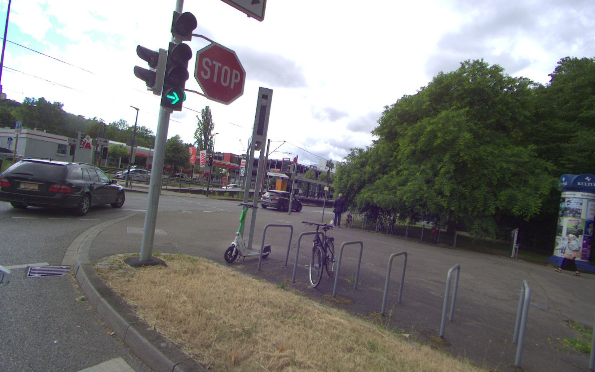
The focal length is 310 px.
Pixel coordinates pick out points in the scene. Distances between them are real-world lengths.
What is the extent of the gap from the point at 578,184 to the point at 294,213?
50.8ft

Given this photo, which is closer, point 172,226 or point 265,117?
point 265,117

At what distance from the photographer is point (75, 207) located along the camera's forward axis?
8.64 meters

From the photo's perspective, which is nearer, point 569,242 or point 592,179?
point 569,242

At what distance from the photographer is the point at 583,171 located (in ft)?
52.0

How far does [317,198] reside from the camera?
5291 cm

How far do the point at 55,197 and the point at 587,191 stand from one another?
19514 mm

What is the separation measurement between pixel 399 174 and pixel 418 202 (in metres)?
4.09

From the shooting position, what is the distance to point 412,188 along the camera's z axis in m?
15.3

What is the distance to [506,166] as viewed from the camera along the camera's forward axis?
15371 mm

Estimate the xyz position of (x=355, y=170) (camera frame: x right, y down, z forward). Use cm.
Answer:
(354, -145, 1915)

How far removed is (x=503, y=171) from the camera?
1566 cm

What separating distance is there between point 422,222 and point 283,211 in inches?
458

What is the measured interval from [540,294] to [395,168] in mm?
11832

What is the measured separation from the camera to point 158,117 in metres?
4.58

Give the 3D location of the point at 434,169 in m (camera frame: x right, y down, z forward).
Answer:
(7.18, -1.26, 16.20)

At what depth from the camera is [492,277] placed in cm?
888

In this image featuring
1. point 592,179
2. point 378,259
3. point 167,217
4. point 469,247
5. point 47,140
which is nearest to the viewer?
point 378,259

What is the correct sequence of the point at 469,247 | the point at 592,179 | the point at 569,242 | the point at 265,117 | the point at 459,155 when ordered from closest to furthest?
the point at 265,117, the point at 569,242, the point at 592,179, the point at 469,247, the point at 459,155

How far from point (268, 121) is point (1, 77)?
22.6 metres

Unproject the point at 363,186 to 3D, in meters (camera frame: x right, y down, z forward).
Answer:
(4.05, -0.49, 19.22)

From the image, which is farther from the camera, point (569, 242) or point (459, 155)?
point (459, 155)

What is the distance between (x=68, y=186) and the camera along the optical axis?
8239 mm
